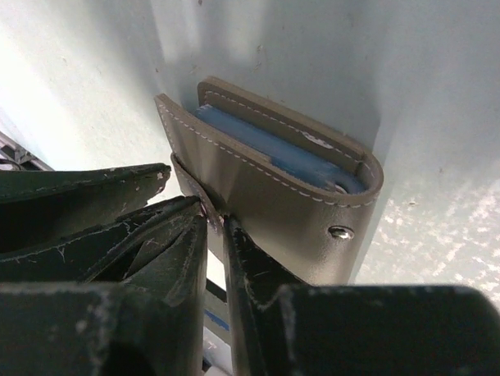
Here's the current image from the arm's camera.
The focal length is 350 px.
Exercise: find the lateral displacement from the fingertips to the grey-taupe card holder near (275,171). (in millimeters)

Best guess: 17mm to the right.

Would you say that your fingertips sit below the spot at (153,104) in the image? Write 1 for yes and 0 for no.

1.

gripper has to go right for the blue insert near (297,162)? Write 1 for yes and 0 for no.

1

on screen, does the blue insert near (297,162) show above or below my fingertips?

In the photo, the blue insert near (297,162) is above the fingertips.

